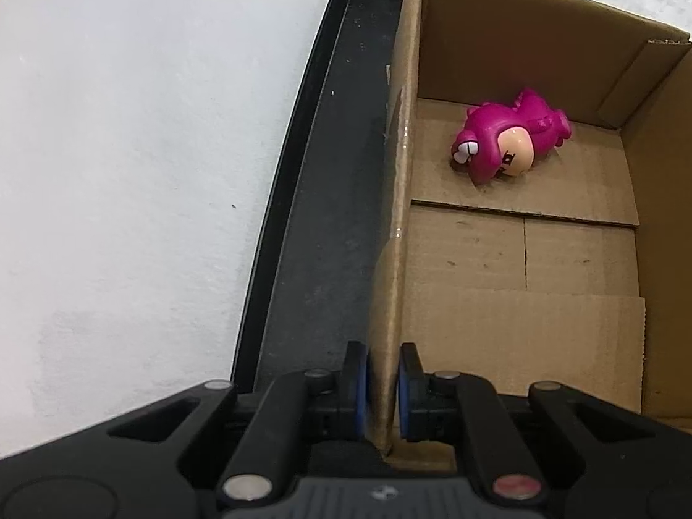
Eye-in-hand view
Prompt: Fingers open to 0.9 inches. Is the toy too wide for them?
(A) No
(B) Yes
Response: (B) Yes

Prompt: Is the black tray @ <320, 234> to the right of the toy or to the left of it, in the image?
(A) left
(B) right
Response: (A) left

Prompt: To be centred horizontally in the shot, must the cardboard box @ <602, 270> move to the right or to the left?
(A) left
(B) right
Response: (A) left

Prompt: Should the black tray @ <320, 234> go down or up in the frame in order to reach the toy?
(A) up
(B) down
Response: (A) up

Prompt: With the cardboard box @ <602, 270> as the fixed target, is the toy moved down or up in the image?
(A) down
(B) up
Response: (A) down

